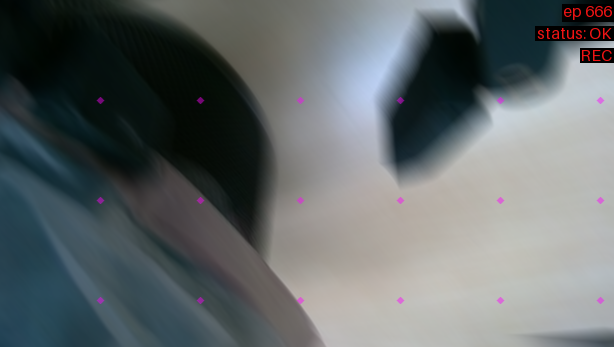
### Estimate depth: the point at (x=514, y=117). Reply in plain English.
From the viewpoint of this photo, the point at (x=514, y=117) is 201 mm away.

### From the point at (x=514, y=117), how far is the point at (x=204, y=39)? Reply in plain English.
The distance separating the point at (x=514, y=117) and the point at (x=204, y=39) is roughly 199 mm.

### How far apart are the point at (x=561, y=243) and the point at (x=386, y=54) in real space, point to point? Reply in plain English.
Straight-line distance, the point at (x=561, y=243) to the point at (x=386, y=54): 240 mm.

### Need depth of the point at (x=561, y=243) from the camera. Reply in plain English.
The distance between the lens and the point at (x=561, y=243) is 275 mm.

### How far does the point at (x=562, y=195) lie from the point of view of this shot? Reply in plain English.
The picture puts the point at (x=562, y=195) at a depth of 241 mm.

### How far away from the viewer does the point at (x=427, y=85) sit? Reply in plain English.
In camera coordinates, the point at (x=427, y=85) has a depth of 75 mm.

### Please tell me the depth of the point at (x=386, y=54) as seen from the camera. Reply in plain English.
The point at (x=386, y=54) sits 181 mm from the camera.

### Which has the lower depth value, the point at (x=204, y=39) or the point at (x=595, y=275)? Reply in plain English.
Between the point at (x=204, y=39) and the point at (x=595, y=275), the one that comes first in depth is the point at (x=204, y=39).

